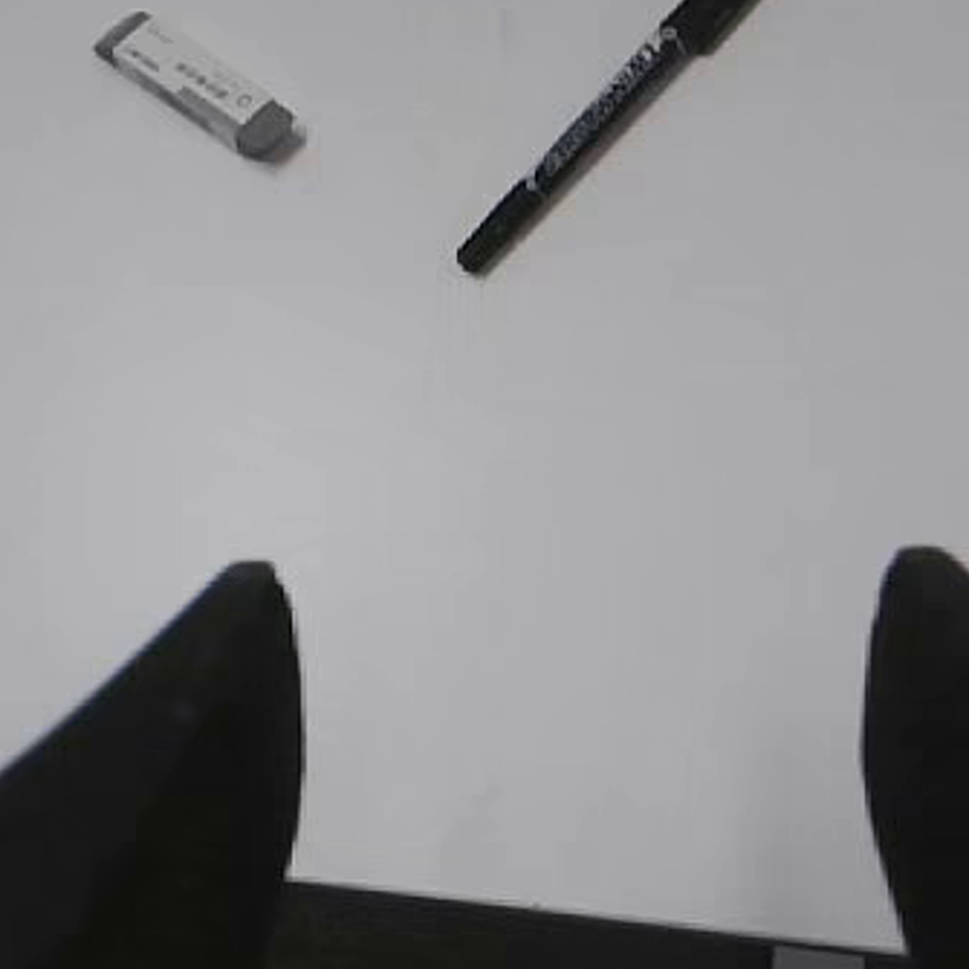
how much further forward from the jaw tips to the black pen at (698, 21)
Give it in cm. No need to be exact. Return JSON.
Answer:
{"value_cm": 30}
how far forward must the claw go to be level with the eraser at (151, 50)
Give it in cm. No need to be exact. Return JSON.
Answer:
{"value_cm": 29}
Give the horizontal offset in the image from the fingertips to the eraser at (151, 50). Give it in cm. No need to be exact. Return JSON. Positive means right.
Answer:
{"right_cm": -11}
